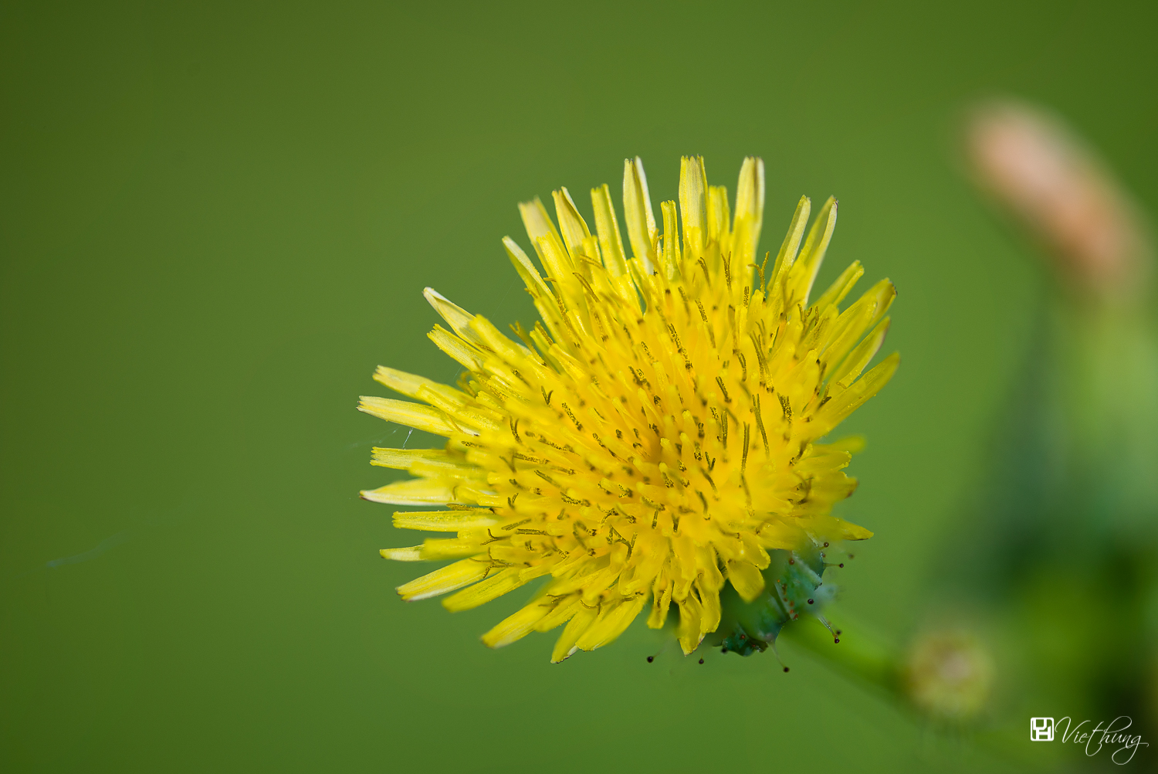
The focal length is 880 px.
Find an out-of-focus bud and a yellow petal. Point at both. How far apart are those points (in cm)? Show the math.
Out-of-focus bud: pixel (1060, 196), depth ≈ 4.7 cm
Yellow petal: pixel (638, 212), depth ≈ 3.2 cm
Difference across the image ≈ 2.4 cm
Depth difference = 4.7 − 3.2 = 1.5 cm
Straight-line distance = √(difference across the image² + depth difference²) = √(2.4² + 1.5²) = 2.8 cm
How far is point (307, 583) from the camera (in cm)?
5.5
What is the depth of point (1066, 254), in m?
0.046
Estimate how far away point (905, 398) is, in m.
0.054
